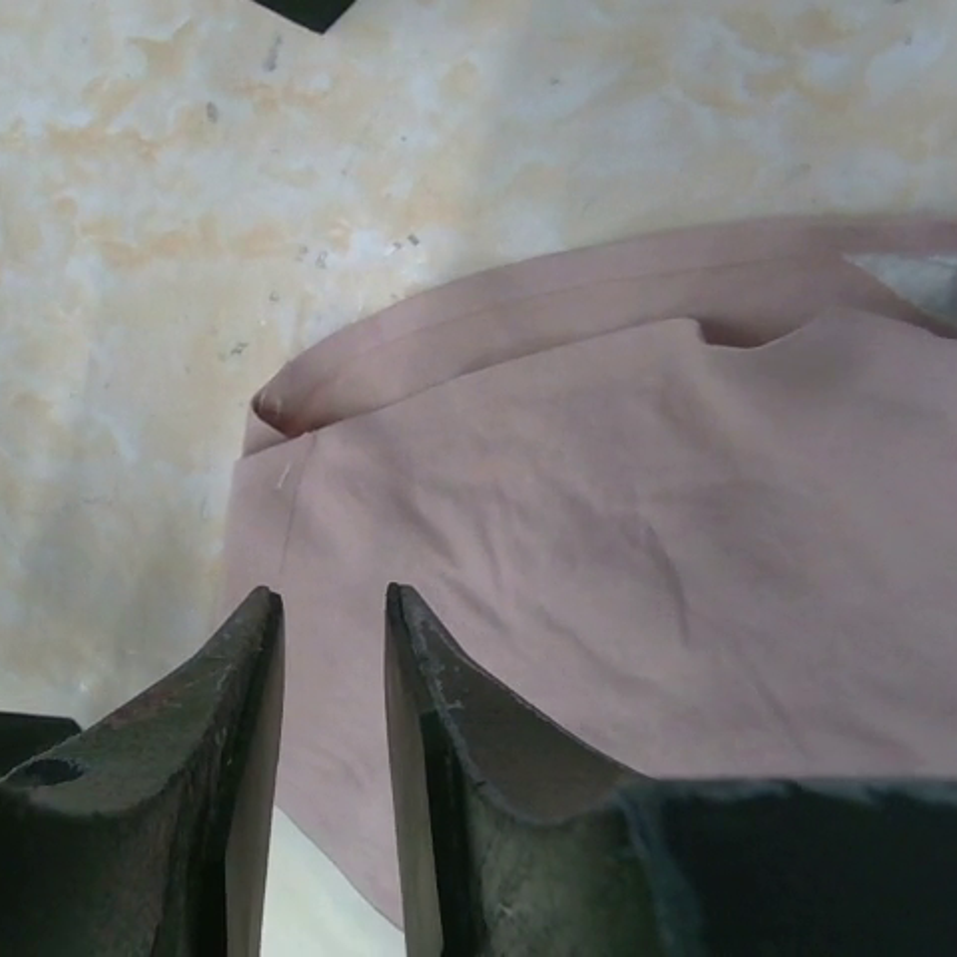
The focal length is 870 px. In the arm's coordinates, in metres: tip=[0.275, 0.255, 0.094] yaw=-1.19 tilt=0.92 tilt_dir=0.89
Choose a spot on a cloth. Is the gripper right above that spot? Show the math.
Cloth: pixel (764, 469)
Where the gripper would land: (511, 538)
Error right in the image ≈ 0.057 m
Error up in the image ≈ 0.020 m
Image right, in the arm's axes = (cos(yaw), sin(yaw)) = (cos(-1.19), sin(-1.19)) = (0.372, -0.928)
Image up, in the arm's axes = (-sin(yaw), cos(yaw)) = (0.928, 0.372)
Move = error right × image right + error up × image up = 0.057 × (0.372, -0.928) + 0.020 × (0.928, 0.372) = (0.040, -0.045) m
Goal = tip + move = (0.275, 0.255) + (0.040, -0.045) = (0.315, 0.210) m
Length of the move = √(0.040² + (-0.045)²) = 0.060 m
Lined up (within 0.02 m)? 0.060 ≥ 0.02, so no
